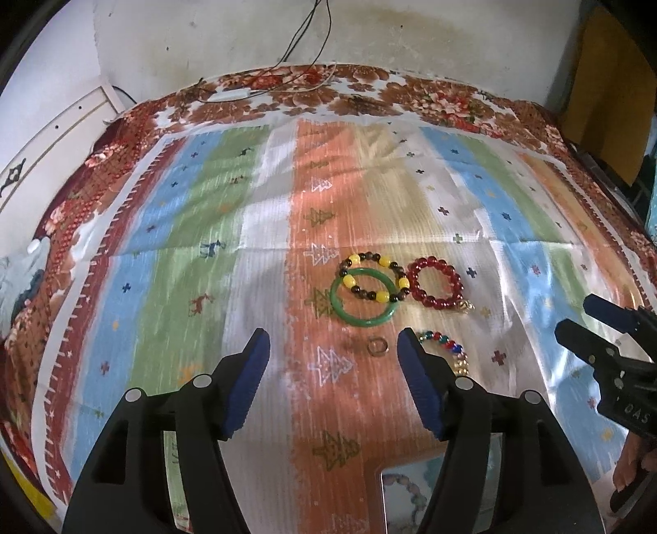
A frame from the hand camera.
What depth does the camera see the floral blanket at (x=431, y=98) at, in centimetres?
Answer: The floral blanket at (x=431, y=98) lies at roughly 66.1 cm from the camera.
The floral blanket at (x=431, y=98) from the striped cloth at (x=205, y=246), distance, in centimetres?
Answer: Between the floral blanket at (x=431, y=98) and the striped cloth at (x=205, y=246), the distance is 83.0 cm.
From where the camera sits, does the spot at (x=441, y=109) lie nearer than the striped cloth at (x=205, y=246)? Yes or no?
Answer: No.
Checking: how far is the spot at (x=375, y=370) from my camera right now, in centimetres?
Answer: Seen from the camera, the spot at (x=375, y=370) lies at a depth of 22.6 cm.
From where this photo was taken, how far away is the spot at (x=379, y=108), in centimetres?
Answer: From the viewpoint of this photo, the spot at (x=379, y=108) is 60.6 cm away.
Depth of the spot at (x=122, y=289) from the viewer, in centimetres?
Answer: The z-distance from the camera to the spot at (x=122, y=289) is 25.7 cm.
